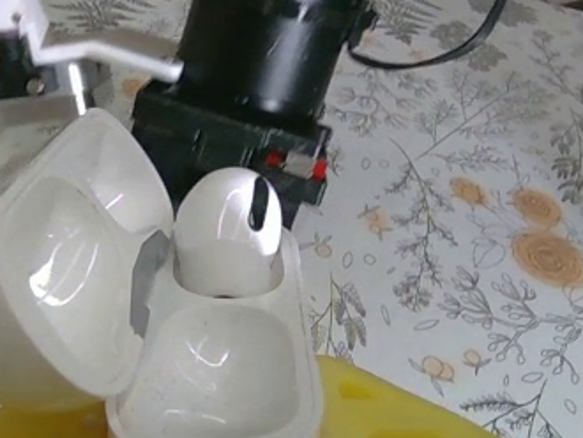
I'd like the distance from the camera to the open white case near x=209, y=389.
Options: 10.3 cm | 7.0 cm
7.0 cm
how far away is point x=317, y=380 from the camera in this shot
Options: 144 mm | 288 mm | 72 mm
72 mm
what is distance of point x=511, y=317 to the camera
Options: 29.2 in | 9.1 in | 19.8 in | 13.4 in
13.4 in
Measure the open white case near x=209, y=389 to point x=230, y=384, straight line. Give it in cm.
0.2 cm
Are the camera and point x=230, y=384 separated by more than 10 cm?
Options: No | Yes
No
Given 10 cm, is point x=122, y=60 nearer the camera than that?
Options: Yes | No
No
